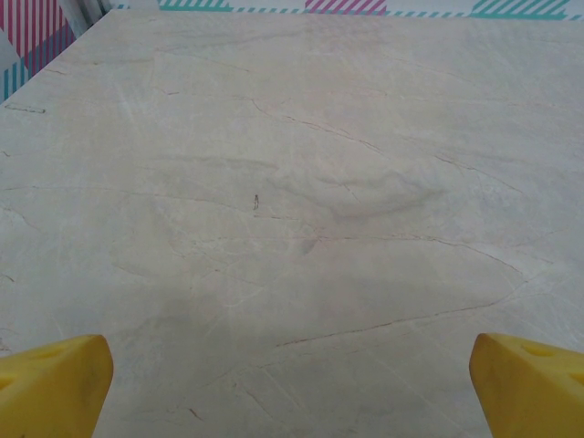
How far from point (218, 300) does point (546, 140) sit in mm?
222

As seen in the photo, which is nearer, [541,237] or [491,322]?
[491,322]

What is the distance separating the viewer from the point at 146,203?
0.665 ft

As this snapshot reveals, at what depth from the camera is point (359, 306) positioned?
0.520ft

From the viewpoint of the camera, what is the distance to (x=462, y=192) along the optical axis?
199 millimetres

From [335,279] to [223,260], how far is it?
55 millimetres

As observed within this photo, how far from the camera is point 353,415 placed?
0.131 m

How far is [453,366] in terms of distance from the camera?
14.1cm

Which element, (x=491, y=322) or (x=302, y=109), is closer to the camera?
(x=491, y=322)

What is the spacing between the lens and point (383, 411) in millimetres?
132

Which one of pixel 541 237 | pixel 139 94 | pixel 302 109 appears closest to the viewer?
pixel 541 237

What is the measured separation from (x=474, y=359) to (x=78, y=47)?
0.396 m

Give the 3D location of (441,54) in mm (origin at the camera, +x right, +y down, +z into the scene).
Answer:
(130, -140, 300)

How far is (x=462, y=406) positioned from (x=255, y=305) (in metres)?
0.090

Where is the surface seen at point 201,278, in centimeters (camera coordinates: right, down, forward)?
(-4.1, 2.8, 17.0)

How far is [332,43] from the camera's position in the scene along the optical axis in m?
0.318

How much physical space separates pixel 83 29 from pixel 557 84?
0.488m

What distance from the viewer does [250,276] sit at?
170mm

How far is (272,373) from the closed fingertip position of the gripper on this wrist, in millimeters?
56

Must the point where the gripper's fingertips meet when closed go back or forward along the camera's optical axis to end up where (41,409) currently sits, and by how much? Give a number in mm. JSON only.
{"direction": "back", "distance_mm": 23}

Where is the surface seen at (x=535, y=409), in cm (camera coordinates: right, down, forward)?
(5.0, 3.8, 7.1)

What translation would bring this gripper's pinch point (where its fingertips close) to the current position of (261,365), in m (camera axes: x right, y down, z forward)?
(-0.011, 0.023, 0.051)

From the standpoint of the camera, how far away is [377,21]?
34.5 cm

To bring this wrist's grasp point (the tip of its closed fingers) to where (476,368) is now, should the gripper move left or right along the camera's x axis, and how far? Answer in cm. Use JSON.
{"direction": "right", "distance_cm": 4.9}

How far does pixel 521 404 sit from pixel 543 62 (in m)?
0.309

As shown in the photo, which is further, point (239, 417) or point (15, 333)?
point (15, 333)

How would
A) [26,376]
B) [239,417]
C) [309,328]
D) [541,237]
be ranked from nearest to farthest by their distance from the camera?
[26,376]
[239,417]
[309,328]
[541,237]
